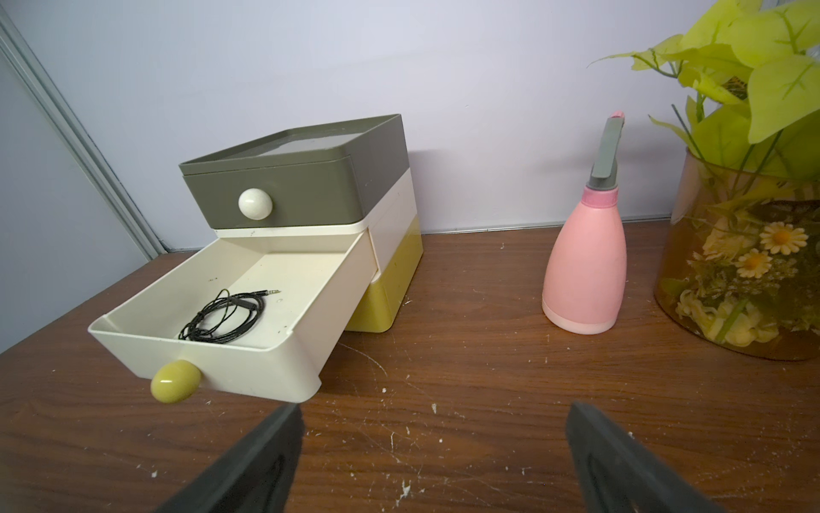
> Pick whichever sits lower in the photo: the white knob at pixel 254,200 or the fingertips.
the fingertips
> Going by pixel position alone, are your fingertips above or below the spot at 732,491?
above
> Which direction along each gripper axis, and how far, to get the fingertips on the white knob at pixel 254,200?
17.3 centimeters left, 0.8 centimeters up, 21.8 centimeters forward
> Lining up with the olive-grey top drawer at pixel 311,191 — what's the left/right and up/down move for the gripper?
11.4 centimeters left, 1.6 centimeters up
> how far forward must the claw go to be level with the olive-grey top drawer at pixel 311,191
22.1 centimeters
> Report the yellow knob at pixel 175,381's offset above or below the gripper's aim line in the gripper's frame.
8.9 centimeters down
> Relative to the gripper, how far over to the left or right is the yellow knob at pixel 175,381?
19.2 centimeters left
